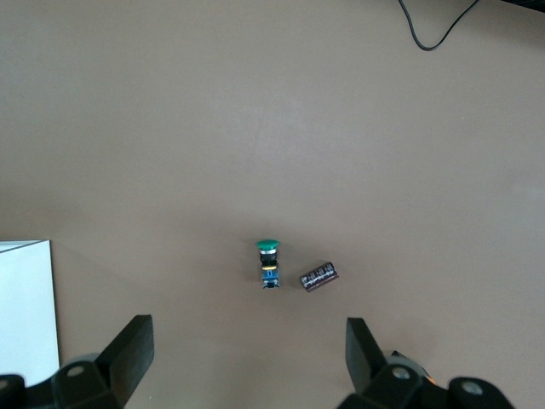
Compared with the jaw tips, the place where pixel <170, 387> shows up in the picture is lower.
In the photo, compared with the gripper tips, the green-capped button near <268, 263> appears higher.
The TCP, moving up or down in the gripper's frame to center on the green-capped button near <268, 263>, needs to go 3.3 inches down.
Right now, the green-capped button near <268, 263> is 15.6 inches from the gripper tips.
